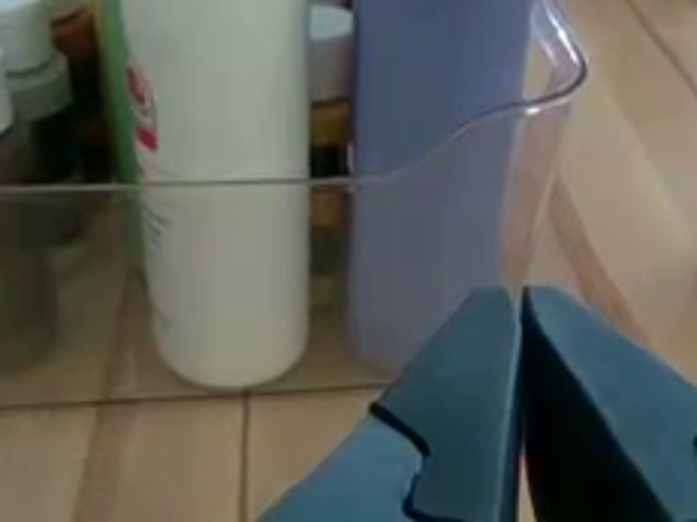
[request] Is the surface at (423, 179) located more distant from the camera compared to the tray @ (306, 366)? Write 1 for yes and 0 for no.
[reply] 0
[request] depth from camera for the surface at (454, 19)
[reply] 9.4 in
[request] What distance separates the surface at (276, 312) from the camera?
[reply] 11.5 in
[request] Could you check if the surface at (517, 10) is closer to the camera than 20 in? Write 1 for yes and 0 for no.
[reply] 1
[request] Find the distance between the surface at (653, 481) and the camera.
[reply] 2.6 in
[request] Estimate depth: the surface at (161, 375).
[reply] 12.1 in
